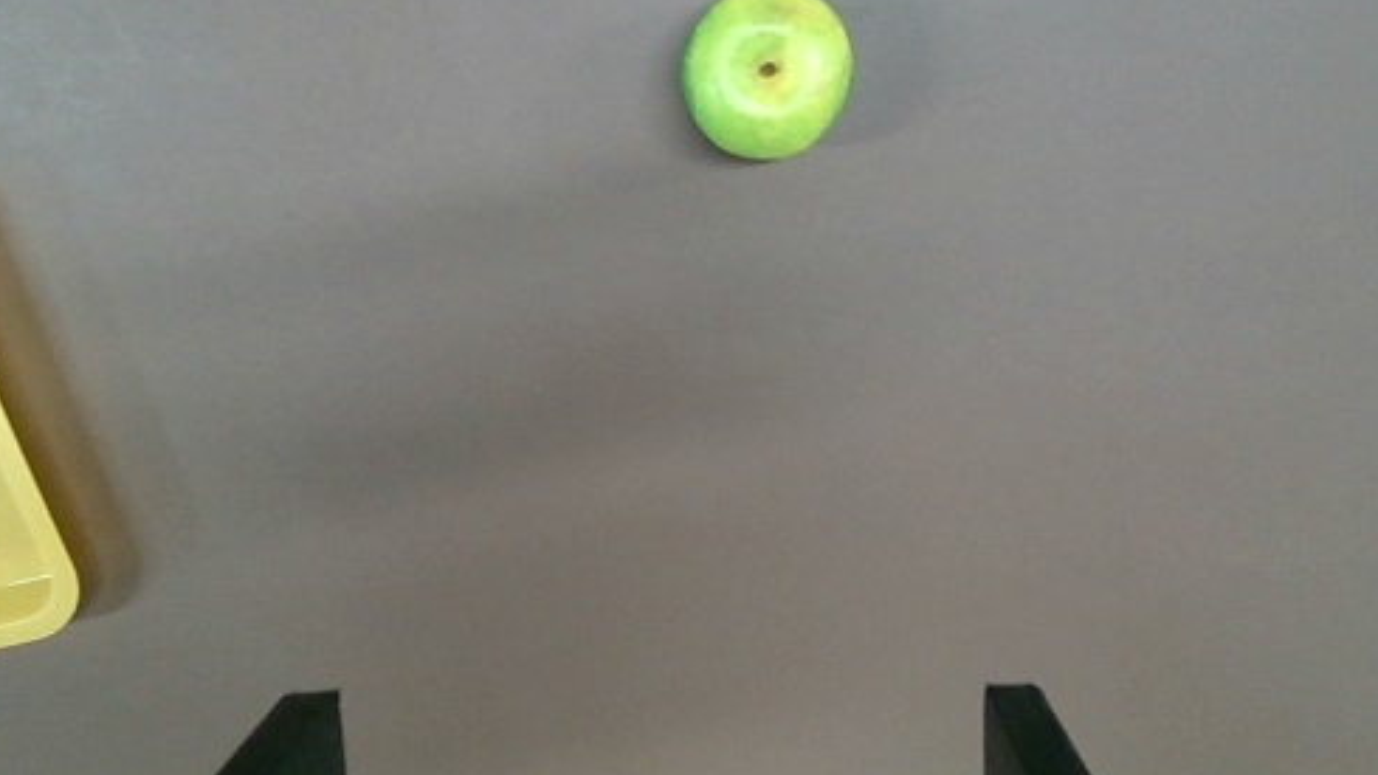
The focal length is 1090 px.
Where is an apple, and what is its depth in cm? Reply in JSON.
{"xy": [770, 54], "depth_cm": 47.1}
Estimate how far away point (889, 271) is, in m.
0.563
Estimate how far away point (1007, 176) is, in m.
0.549
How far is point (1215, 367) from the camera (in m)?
0.574
